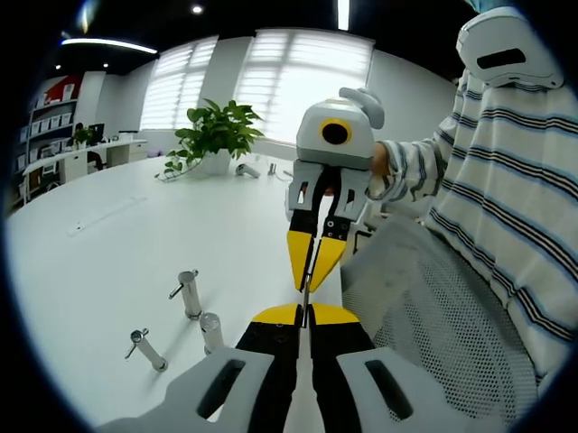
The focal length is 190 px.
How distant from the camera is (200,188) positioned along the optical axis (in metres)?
0.59

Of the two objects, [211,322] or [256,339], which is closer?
[256,339]

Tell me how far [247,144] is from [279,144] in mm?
1535

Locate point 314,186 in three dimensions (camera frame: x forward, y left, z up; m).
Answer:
(0.181, -0.013, 0.033)

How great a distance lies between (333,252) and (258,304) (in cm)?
15.6

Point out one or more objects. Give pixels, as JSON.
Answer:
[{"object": "mesh chair", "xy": [424, 299]}]

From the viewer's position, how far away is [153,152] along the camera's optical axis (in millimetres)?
2525

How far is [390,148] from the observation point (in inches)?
10.23

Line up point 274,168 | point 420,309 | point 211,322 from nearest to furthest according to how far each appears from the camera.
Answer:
point 211,322, point 420,309, point 274,168

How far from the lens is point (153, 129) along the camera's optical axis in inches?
97.42

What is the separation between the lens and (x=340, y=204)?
17.0 centimetres

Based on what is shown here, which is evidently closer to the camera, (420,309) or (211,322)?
(211,322)

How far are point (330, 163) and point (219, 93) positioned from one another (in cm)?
292.1

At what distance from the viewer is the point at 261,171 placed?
3.470 feet

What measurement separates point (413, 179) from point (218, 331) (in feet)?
1.12

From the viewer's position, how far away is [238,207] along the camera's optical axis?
530mm

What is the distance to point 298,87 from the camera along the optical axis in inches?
79.76

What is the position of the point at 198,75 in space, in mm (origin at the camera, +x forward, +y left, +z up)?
(2098, 1679, 2363)
